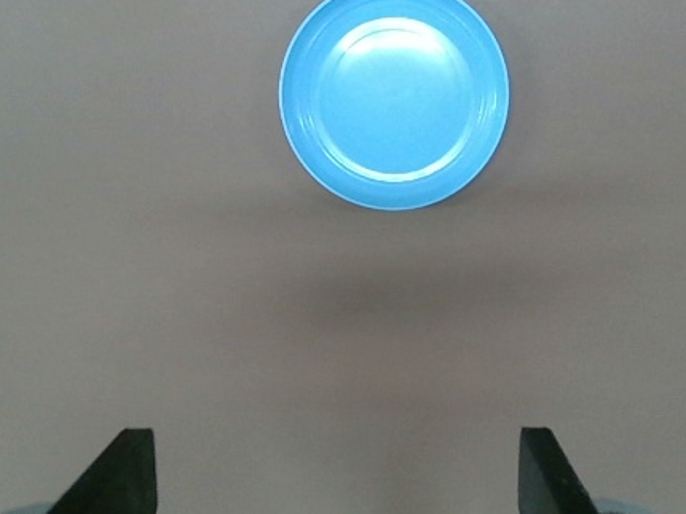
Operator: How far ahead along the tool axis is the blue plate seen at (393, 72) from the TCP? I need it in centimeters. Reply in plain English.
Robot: 39.2 centimetres forward.
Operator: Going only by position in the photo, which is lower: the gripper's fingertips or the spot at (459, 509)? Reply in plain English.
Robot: In the photo, the spot at (459, 509) appears lower than the gripper's fingertips.
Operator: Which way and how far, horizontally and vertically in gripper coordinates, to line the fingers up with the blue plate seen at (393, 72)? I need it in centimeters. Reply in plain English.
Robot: It's 2.3 centimetres right and 14.7 centimetres up.
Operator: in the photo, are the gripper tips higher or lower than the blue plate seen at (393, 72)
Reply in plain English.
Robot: In the photo, the gripper tips appear lower than the blue plate seen at (393, 72).
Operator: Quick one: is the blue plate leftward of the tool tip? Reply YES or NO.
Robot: NO
